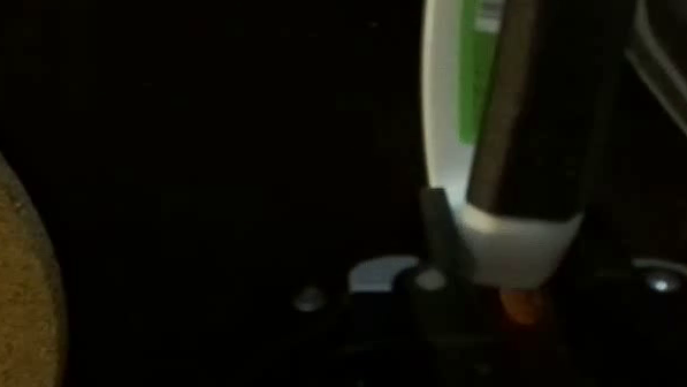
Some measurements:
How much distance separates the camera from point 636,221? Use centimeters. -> 22.0 cm.
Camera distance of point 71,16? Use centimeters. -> 20.6 cm.
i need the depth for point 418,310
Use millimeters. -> 124 mm.
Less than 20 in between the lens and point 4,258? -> Yes.
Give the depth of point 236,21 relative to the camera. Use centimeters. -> 20.4 cm.
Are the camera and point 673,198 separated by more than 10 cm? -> Yes.
